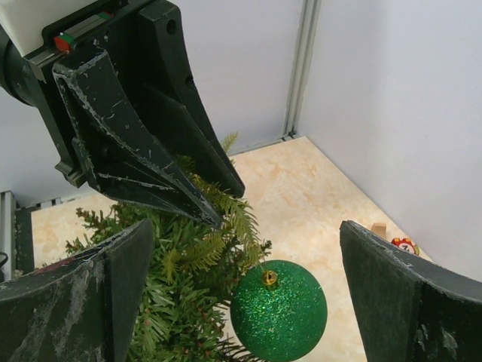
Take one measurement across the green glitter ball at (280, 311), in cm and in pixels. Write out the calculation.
Actual size: about 7.3 cm
Opposite edges: (230, 311), (326, 311)
Apparent size = 326 - 230 = 96 px
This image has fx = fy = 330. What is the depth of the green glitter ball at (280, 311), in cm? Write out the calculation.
Distance from the camera = focal length * actual size / apparent size = 330 * 7.3 / 96 = 25.1 cm
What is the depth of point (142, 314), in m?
0.24
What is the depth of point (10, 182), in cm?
70.1
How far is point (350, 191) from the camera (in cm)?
79.6
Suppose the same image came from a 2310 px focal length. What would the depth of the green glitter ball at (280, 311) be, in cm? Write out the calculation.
Distance from the camera = focal length * actual size / apparent size = 2310 * 7.3 / 96 = 175.7 cm
